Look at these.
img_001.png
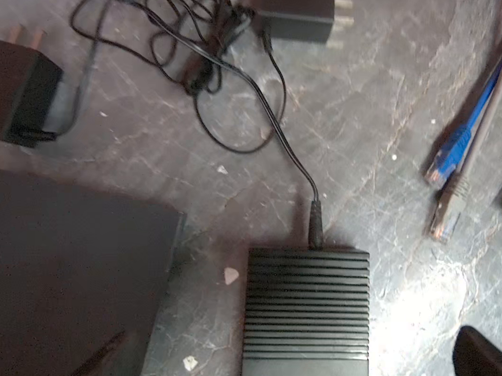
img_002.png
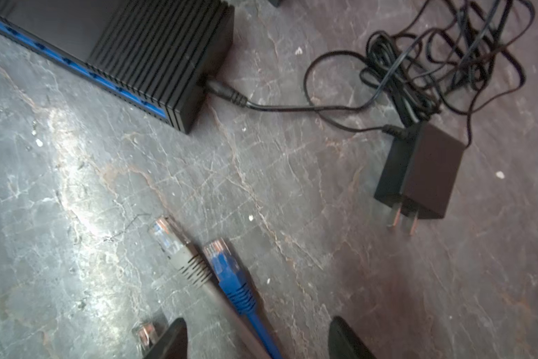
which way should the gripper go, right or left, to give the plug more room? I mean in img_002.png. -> Left
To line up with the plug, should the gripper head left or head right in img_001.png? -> Left
